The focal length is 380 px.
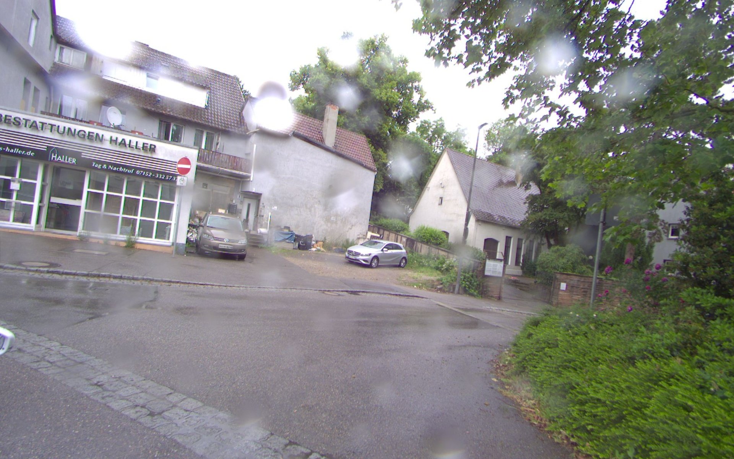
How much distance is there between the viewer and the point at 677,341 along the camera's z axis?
3.38 m

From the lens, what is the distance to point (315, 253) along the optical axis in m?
23.3

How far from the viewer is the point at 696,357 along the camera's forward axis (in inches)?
141

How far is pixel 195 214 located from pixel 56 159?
12.0 metres

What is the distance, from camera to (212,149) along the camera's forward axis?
24357mm

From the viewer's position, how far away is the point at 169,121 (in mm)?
22712

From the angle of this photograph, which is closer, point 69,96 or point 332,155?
point 69,96

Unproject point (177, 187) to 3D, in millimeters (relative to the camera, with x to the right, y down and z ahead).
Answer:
(-6609, -1751, 13051)

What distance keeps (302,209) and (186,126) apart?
339 inches

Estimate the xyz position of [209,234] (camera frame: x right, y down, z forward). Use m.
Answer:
(-6.18, -0.20, 14.65)

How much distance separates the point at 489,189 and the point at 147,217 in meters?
28.0

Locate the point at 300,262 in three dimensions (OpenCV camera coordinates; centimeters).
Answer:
(-322, 103, 1788)

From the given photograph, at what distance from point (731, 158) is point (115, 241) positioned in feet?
49.7

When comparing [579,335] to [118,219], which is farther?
[118,219]

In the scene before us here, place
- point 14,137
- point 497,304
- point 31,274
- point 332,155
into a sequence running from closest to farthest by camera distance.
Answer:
point 31,274 → point 14,137 → point 497,304 → point 332,155

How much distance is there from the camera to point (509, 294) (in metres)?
22.4

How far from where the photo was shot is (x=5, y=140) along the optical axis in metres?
11.9

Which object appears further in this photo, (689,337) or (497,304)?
(497,304)

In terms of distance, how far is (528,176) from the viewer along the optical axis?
30271mm

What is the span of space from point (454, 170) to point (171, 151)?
24.4 m

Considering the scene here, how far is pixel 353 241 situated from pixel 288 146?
7970 mm

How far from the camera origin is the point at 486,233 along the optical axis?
3090cm

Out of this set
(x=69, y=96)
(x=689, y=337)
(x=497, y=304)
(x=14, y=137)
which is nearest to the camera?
(x=689, y=337)
